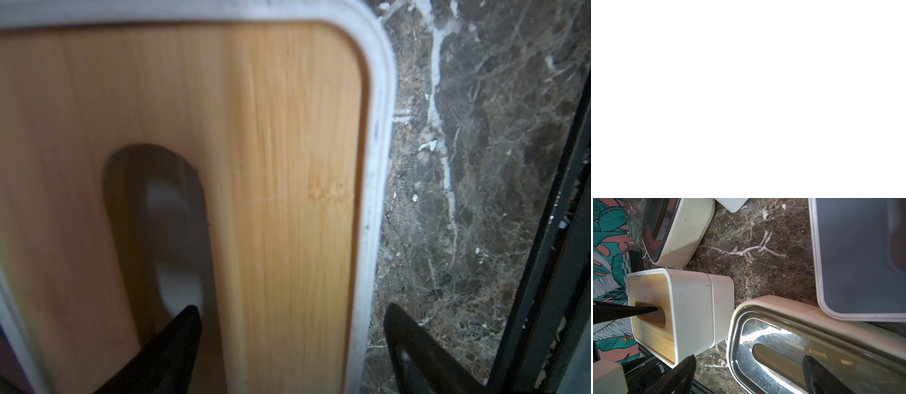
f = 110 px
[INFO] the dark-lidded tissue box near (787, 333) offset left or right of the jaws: Right 41 millimeters
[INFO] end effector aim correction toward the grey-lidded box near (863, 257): Right 90 millimeters / up 76 millimeters
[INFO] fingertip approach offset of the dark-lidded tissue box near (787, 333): 26 millimeters
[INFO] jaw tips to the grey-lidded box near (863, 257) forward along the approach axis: 29 millimeters
